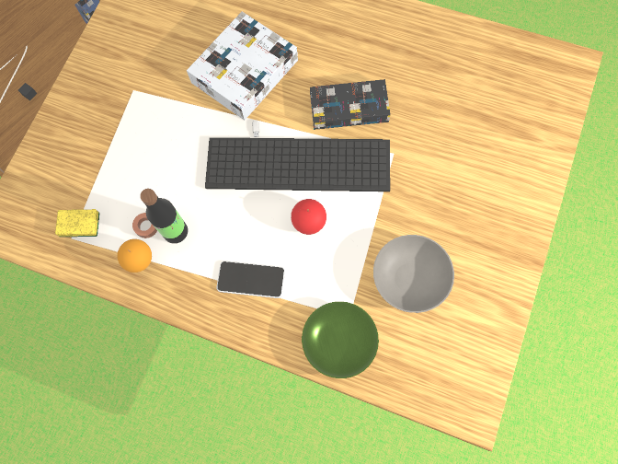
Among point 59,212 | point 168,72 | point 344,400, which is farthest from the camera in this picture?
point 344,400

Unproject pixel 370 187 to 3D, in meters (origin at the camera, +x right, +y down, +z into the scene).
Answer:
(0.142, -0.103, 1.423)

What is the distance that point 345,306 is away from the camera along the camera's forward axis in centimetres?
132.4

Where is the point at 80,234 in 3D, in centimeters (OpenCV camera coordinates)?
(-52.9, 0.5, 140.4)

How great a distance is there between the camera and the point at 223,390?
2122 millimetres

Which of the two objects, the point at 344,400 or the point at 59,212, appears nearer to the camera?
the point at 59,212

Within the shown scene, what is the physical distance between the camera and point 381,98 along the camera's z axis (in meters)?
1.466

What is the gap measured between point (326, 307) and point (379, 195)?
298 millimetres

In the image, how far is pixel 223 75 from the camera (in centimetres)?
147.6

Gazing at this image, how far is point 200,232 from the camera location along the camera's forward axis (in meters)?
1.417

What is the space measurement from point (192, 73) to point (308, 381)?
3.752 feet

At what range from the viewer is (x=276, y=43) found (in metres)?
1.499

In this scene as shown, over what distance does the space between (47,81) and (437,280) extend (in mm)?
1647

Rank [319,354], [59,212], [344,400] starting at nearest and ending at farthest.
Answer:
[319,354] → [59,212] → [344,400]

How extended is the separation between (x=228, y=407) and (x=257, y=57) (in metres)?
1.209

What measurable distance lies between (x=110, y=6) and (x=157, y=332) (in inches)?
44.05

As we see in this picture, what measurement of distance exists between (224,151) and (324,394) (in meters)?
1.024

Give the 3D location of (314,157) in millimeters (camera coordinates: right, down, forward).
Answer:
(12, -175, 1451)

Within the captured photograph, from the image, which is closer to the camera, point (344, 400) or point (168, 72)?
point (168, 72)

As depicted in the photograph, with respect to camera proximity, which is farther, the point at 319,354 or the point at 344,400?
the point at 344,400

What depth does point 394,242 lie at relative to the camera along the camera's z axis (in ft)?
4.441

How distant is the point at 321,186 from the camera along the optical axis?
4.685 feet

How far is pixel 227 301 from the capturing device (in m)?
1.367
